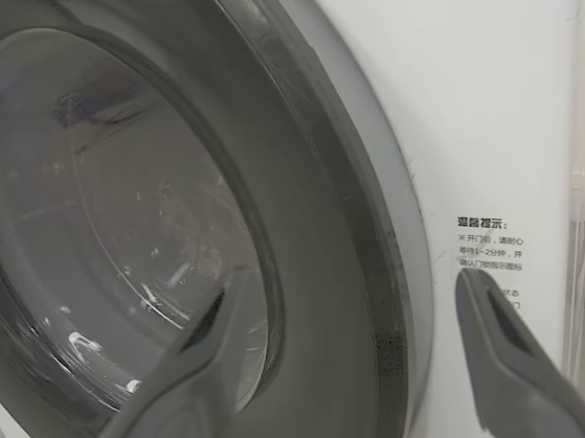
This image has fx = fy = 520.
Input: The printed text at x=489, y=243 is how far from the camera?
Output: 222 mm
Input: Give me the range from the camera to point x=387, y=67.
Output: 220 mm
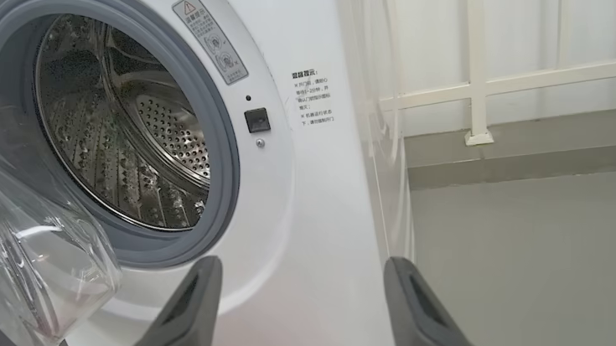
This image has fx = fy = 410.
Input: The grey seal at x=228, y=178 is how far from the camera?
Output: 423 mm
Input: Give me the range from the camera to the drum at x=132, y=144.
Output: 816 mm
